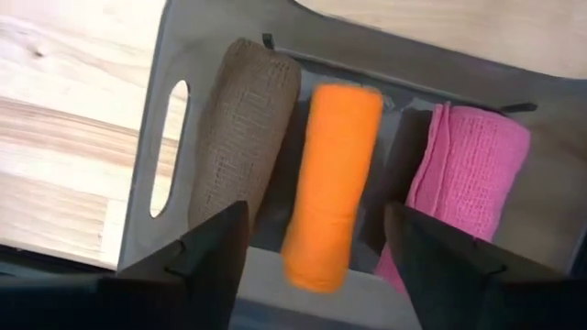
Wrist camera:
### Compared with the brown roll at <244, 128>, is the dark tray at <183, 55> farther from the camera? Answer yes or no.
yes

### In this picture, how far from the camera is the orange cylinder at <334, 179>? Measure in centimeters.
It's 11.2 centimeters away.

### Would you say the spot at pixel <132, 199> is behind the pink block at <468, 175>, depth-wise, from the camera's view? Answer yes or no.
yes

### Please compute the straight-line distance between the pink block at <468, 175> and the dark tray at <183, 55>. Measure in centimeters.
It comes to 16.5 centimeters.

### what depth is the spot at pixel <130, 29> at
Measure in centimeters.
It's about 17.1 centimeters away.

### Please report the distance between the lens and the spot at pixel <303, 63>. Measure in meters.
Its depth is about 0.171 meters.

